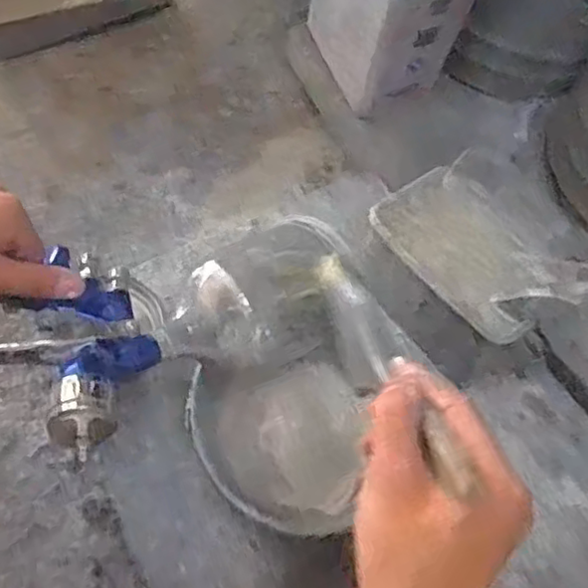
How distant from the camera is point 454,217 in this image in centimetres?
57.5

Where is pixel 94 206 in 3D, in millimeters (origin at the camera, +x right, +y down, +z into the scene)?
(-235, -104, 734)

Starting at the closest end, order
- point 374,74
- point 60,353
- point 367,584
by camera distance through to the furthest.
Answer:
point 367,584 < point 60,353 < point 374,74

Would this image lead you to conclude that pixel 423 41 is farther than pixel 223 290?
Yes

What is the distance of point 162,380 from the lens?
1.881 feet

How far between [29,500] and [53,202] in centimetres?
32.0

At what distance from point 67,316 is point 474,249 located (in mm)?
337

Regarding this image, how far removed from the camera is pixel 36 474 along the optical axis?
61.3cm

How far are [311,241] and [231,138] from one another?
16.25 inches

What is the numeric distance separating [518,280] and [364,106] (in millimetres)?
291

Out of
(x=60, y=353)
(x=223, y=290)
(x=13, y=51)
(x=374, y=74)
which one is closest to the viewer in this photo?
(x=60, y=353)

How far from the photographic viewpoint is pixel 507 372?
2.039 ft

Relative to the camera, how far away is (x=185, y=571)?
0.525 metres

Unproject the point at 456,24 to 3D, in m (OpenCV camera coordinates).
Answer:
(0.161, -0.272, 0.631)

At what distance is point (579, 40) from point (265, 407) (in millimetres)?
506

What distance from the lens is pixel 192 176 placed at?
0.785 m

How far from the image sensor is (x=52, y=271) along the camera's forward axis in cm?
39.6

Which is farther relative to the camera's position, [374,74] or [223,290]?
[374,74]

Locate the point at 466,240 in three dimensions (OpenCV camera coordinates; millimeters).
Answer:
(145, -49, 564)

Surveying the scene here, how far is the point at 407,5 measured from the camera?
584 mm

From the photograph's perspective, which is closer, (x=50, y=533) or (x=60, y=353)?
(x=60, y=353)

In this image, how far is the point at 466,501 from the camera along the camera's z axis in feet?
1.011

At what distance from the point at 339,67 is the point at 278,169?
151mm
